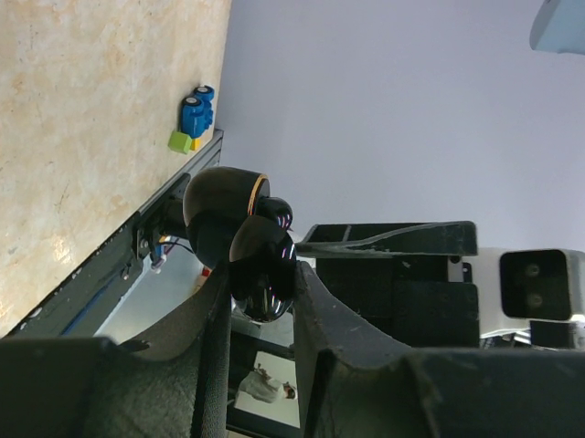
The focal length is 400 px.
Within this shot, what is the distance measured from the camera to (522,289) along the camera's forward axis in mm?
251

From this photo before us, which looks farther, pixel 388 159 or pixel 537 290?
pixel 388 159

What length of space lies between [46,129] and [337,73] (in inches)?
23.32

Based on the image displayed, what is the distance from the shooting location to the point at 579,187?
2.685 ft

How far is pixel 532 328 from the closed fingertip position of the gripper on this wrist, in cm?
18.9

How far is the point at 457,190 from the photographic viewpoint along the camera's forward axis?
85.9cm

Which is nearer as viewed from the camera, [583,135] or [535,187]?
[583,135]

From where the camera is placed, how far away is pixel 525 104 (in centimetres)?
75.7

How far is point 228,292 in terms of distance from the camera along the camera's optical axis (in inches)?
4.65

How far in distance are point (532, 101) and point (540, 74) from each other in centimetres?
4.8

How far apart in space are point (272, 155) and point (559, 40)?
0.534m

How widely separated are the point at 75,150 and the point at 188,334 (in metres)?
0.340

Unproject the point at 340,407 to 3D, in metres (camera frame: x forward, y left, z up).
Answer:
(0.059, -0.007, -0.028)

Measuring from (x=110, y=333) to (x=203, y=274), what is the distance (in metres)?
0.523

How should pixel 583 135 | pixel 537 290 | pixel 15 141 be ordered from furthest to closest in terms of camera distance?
pixel 583 135, pixel 15 141, pixel 537 290

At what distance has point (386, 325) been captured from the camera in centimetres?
25.8

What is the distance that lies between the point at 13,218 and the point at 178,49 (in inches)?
13.00

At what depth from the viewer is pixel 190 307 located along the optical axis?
9.7 cm

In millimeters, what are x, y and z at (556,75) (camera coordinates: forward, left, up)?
(726, -465, 255)

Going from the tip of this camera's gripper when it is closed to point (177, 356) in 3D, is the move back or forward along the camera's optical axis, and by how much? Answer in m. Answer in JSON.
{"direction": "back", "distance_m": 0.086}

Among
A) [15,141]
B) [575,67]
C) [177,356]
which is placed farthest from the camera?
[575,67]

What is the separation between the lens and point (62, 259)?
0.381 metres

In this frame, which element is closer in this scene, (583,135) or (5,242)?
(5,242)

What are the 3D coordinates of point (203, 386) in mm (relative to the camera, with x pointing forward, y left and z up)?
(67, 16, -29)

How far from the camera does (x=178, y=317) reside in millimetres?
90

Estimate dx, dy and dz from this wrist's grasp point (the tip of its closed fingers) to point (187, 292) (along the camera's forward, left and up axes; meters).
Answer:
(0.813, 0.250, -0.163)

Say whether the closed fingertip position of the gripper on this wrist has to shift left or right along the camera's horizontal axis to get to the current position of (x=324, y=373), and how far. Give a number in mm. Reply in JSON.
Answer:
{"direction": "right", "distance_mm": 17}
